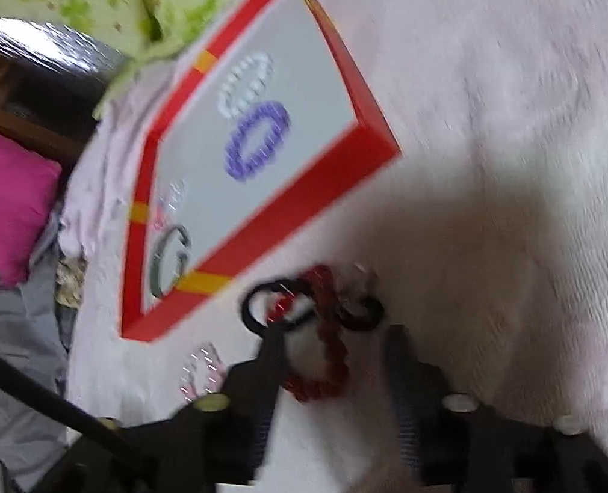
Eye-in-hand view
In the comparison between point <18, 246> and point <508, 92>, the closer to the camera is point <508, 92>.
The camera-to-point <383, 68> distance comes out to 7 inches.
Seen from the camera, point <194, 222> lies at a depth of 11 inches.
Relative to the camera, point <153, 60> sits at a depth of 24 inches.
